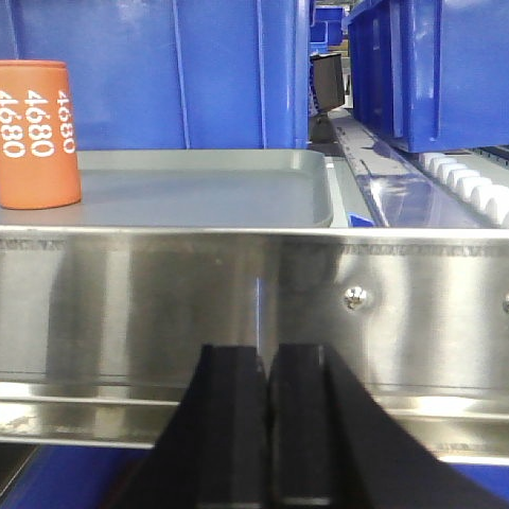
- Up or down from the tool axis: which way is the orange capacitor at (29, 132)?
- In the end effector's frame, the vertical direction toward the orange capacitor at (29, 132) is up.
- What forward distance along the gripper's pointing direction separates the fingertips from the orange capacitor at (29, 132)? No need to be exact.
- Along where the gripper points, the separation between its tips and the orange capacitor at (29, 132) is 19 centimeters.
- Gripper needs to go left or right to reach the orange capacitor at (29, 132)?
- With the gripper as reference, the orange capacitor at (29, 132) sits to the left.
